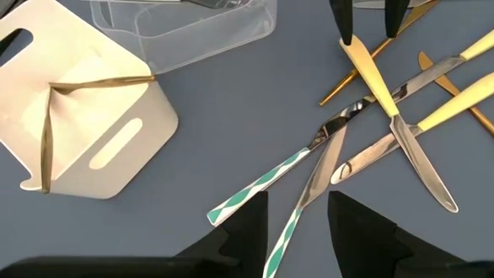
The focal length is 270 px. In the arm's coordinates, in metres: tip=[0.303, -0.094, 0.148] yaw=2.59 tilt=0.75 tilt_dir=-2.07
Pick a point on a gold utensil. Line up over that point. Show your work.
Gold utensil: at (442, 81)
Where the gripper would land: (292, 239)
Error right in the image: about 0.170 m
Error up in the image: about 0.166 m
Image right, in the arm's axes = (cos(yaw), sin(yaw)) = (cos(2.59), sin(2.59)) = (-0.852, 0.524)
Image up, in the arm's axes = (-sin(yaw), cos(yaw)) = (-0.524, -0.852)
Move = error right * image right + error up * image up = 0.170 * (-0.852, 0.524) + 0.166 * (-0.524, -0.852) = (-0.232, -0.052) m
Goal = tip + move = (0.303, -0.094) + (-0.232, -0.052) = (0.071, -0.146) m
Distance to move = sqrt((-0.232)^2 + (-0.052)^2) = 0.238 m
Lined up to begin with (within 0.02 m)? 0.238 >= 0.02, so no
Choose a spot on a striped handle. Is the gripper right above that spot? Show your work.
Striped handle: at (280, 168)
Where the gripper would land: (292, 239)
Error right in the image: about -0.011 m
Error up in the image: about 0.069 m
Image right, in the arm's axes = (cos(yaw), sin(yaw)) = (cos(2.59), sin(2.59)) = (-0.852, 0.524)
Image up, in the arm's axes = (-sin(yaw), cos(yaw)) = (-0.524, -0.852)
Move = error right * image right + error up * image up = -0.011 * (-0.852, 0.524) + 0.069 * (-0.524, -0.852) = (-0.027, -0.065) m
Goal = tip + move = (0.303, -0.094) + (-0.027, -0.065) = (0.276, -0.159) m
Distance to move = sqrt((-0.027)^2 + (-0.065)^2) = 0.070 m
Lined up (within 0.02 m)? 0.070 >= 0.02, so no
